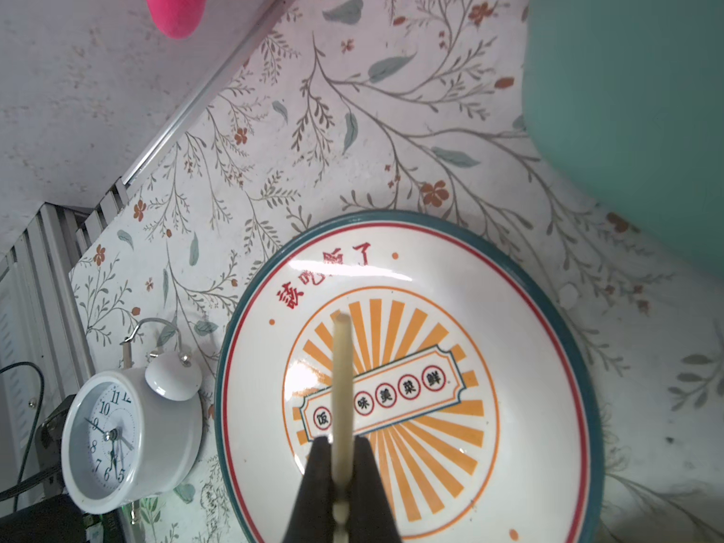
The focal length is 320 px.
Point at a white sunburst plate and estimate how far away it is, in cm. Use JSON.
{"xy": [579, 392], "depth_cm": 13.2}
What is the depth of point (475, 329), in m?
0.16
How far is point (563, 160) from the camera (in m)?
0.15
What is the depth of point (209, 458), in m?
0.23
